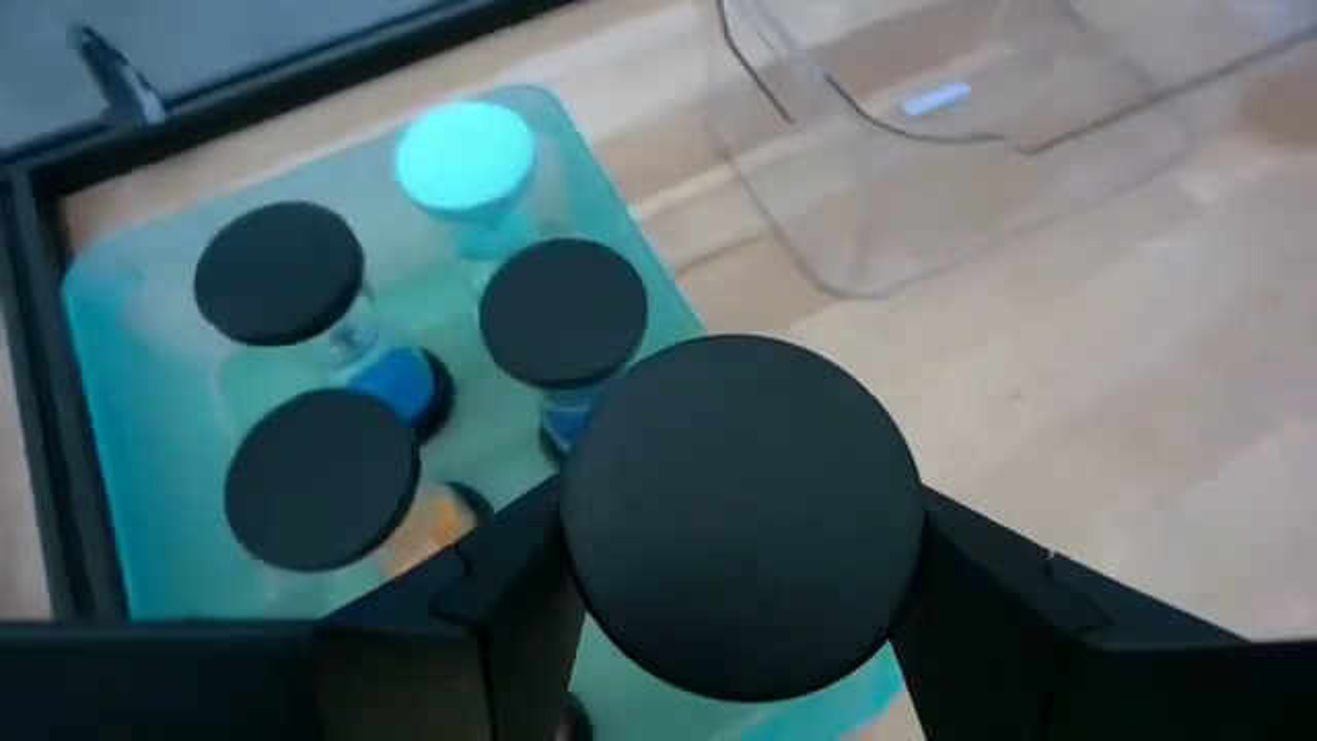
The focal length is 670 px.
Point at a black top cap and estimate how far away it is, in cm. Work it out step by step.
Pixel: (743, 501)
Endpoints: (569, 461), (911, 575)
Span in the image = √((911 - 569)² + (575 - 461)²) = 360 px
Physical span ≈ 4.1 cm
Distance from the camera = focal length × physical span / span in the image = 670 × 4.1 / 360 = 7.6 cm
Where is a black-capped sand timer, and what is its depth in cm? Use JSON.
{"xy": [280, 289], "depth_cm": 18.7}
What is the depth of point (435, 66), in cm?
36.5
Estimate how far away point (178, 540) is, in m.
0.240
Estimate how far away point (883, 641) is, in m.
0.073
